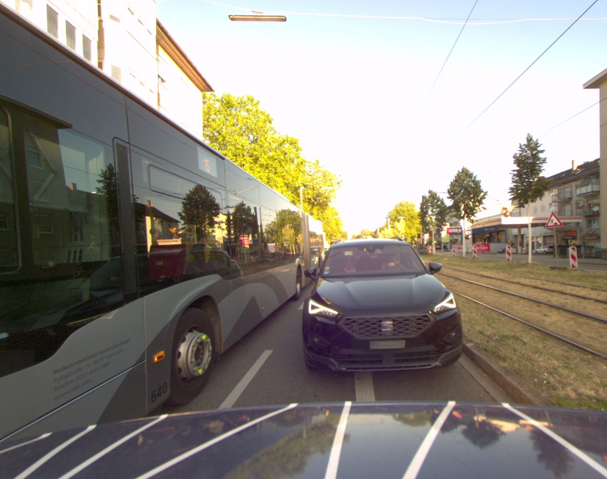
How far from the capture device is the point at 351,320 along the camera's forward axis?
310 centimetres

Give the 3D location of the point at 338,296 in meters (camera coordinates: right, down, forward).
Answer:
(0.47, 0.71, 3.75)

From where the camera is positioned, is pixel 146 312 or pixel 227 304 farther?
pixel 227 304

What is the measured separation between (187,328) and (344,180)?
47340mm

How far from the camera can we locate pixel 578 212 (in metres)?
41.5

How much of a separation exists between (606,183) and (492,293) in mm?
22607

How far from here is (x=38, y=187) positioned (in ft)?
6.49

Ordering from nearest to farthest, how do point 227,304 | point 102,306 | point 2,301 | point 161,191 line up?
point 2,301, point 102,306, point 161,191, point 227,304

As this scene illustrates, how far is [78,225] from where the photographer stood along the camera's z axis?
7.21 feet

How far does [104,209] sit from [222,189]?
1950 millimetres

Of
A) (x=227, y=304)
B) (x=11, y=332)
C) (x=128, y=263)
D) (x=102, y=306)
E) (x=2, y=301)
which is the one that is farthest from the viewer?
(x=227, y=304)

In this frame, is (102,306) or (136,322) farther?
(136,322)

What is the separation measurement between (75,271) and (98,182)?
24.0 inches

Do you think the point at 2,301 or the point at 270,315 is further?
the point at 270,315

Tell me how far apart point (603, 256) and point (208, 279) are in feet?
98.4

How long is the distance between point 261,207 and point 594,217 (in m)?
54.0

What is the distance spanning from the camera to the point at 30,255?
1935 mm

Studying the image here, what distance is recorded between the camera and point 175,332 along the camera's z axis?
3038mm

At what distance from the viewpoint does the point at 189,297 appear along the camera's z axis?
3.23 meters

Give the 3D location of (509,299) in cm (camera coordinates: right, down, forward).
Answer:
(583, 168, 777)

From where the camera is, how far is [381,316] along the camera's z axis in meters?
3.04

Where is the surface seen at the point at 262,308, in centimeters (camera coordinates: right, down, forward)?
(-66, 124, 563)

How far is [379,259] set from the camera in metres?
4.49
